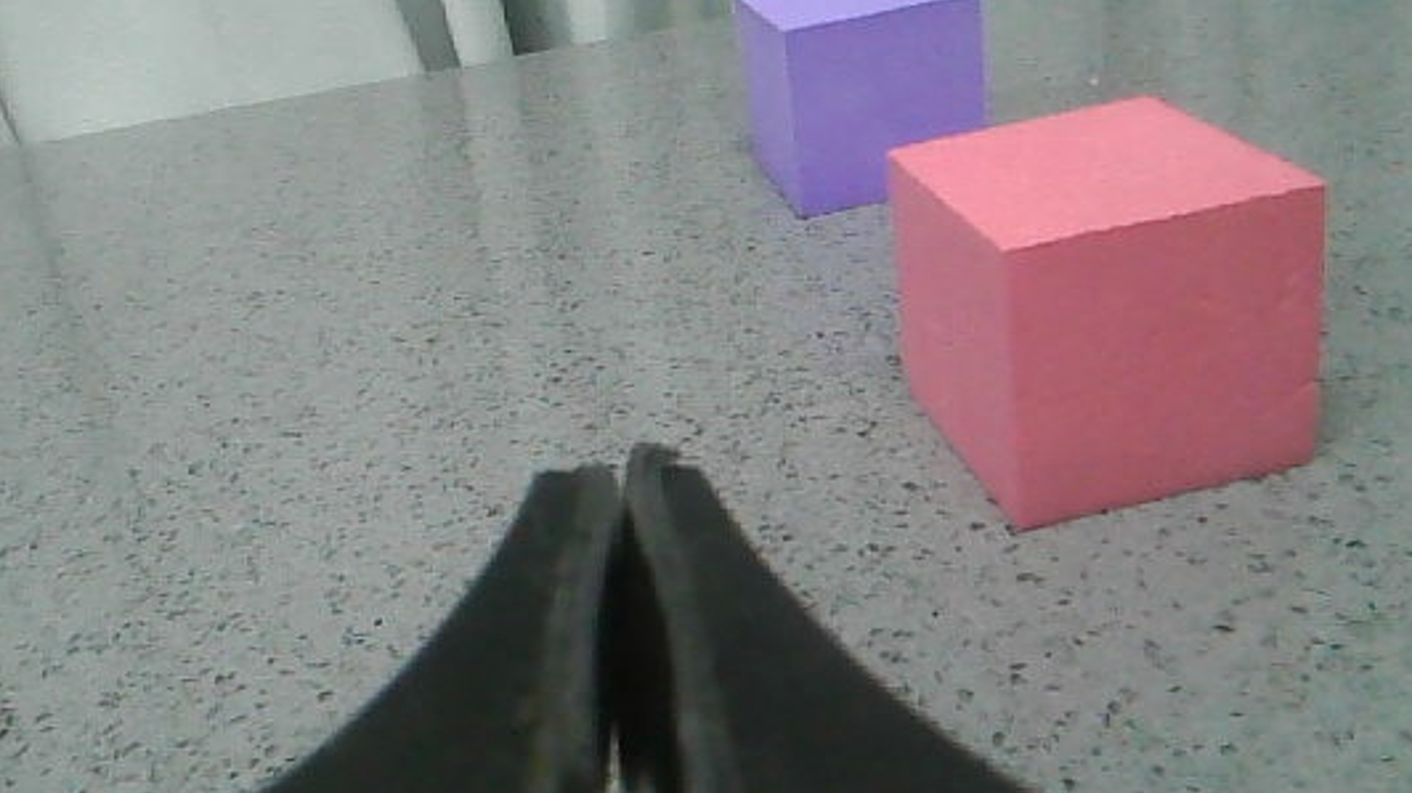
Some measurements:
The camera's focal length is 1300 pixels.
**Question:** To place a cup beside the pink-red cube at <1110, 263> on the side away from the purple cube at <863, 59>, should it go right or left of the pink-red cube at <1110, 263> in the image?
**Answer:** right

**Question:** Moving from the purple cube at <863, 59> to the pink-red cube at <1110, 263>, does the horizontal pixel coordinate increase?
**Answer:** yes

**Question:** Scanning the photo from top to bottom, which of the pink-red cube at <1110, 263> or the purple cube at <863, 59> would you reach first?
**Answer:** the purple cube

**Question:** Which is nearer to bumping into the bottom border of the picture: the pink-red cube at <1110, 263> or the purple cube at <863, 59>?
**Answer:** the pink-red cube

